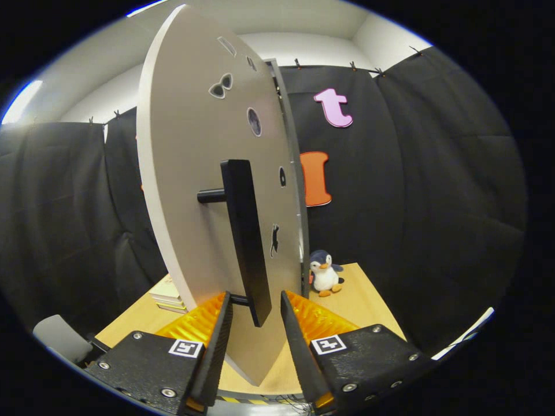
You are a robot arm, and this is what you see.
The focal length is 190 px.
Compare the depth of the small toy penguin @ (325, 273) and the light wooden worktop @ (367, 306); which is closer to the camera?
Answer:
the light wooden worktop
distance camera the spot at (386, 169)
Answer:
84.7 centimeters
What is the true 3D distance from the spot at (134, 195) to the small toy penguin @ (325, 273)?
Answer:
112.5 centimeters
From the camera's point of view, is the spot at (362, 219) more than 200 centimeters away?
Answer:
no
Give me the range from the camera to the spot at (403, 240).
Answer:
89.5 centimeters
